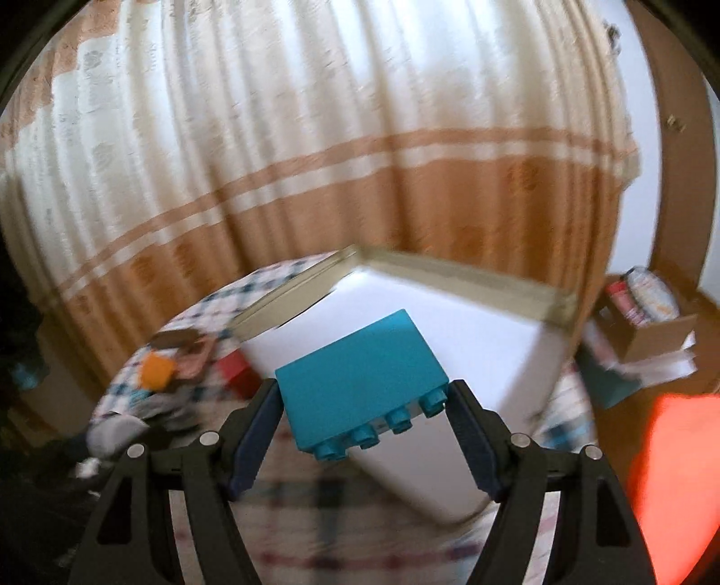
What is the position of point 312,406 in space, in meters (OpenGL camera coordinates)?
(-0.019, -0.036, -0.099)

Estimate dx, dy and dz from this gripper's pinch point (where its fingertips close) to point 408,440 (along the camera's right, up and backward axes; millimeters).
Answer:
(31, -55, -47)

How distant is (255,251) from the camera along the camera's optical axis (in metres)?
0.53

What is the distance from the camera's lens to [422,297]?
0.30m

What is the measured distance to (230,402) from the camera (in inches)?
9.78

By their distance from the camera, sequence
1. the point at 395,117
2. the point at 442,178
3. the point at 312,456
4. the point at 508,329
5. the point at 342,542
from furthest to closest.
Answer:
1. the point at 442,178
2. the point at 395,117
3. the point at 508,329
4. the point at 312,456
5. the point at 342,542

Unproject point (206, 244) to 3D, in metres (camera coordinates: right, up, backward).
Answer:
(-0.375, 0.158, -0.574)

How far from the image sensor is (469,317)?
26.1 centimetres

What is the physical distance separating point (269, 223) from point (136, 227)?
1.334ft

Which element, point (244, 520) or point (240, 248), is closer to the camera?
point (244, 520)

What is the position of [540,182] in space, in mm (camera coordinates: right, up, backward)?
(389, 281, -468)

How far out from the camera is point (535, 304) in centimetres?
22.3

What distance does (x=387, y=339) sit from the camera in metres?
0.11

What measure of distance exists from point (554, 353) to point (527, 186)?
0.50 meters

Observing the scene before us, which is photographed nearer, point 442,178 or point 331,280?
point 331,280

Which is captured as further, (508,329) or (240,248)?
(240,248)

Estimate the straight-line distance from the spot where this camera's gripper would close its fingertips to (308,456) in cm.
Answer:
10.6

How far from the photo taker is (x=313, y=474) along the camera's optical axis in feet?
0.58

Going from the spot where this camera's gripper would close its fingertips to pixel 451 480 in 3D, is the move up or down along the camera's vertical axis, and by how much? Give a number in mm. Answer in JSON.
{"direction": "down", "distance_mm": 71}

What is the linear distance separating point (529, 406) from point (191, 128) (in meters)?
0.64

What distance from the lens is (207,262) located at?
1.943ft

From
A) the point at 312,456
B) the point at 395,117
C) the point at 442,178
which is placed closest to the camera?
the point at 312,456

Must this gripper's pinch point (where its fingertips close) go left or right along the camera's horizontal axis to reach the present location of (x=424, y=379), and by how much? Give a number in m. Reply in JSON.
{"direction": "right", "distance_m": 0.022}

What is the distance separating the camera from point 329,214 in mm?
478

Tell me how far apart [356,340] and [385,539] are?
12.9 cm

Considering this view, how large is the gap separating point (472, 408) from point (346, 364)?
51mm

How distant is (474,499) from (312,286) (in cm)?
29.4
